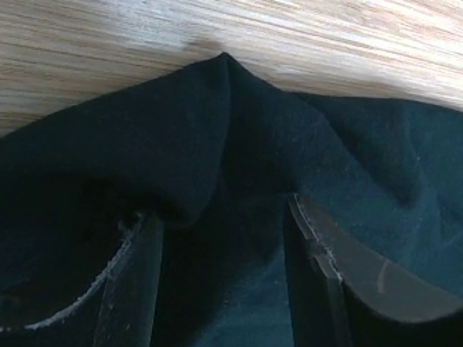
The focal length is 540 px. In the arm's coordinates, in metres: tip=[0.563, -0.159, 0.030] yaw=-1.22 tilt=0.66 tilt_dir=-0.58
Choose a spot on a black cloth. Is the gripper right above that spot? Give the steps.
Black cloth: pixel (223, 130)
Going straight down, the gripper lands at: (212, 186)
Gap right in the picture ≈ 0.005 m
Gap up in the picture ≈ 0.015 m
Picture right, in the arm's axes = (cos(yaw), sin(yaw)) = (cos(-1.22), sin(-1.22)) = (0.344, -0.939)
Picture up, in the arm's axes = (-sin(yaw), cos(yaw)) = (0.939, 0.344)
Move = gap right × picture right + gap up × picture up = 0.005 × (0.344, -0.939) + 0.015 × (0.939, 0.344) = (0.016, 0.000) m
Target = tip + move = (0.563, -0.159) + (0.016, 0.000) = (0.579, -0.159) m
Length of the move = √(0.016² + 0.000²) = 0.016 m
Lined up (within 0.02 m)? 0.016 < 0.02, so yes
